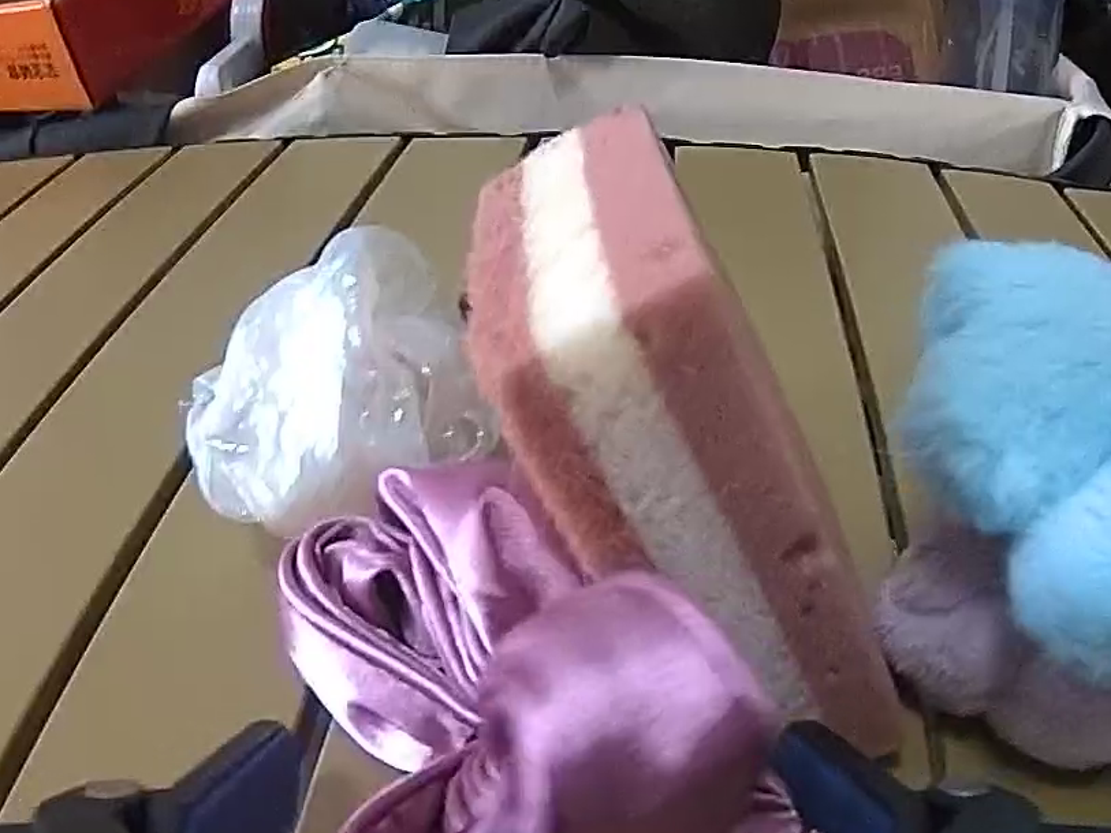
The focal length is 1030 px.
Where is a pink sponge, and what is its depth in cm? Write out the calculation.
Location: (630, 385)
Edges: (556, 525), (790, 413)
Span in the image = sqrt((790 - 556)^2 + (525 - 413)^2) = 259 px
Actual span ≈ 3.2 cm
Distance from the camera = focal length * actual span / span in the image = 1030 * 3.2 / 259 = 12.7 cm
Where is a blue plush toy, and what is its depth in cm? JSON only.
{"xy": [1087, 410], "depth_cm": 13.5}
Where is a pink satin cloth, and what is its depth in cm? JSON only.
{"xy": [585, 824], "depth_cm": 11.4}
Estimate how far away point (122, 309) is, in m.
0.330
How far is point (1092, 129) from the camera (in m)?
0.433
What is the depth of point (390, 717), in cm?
15.9
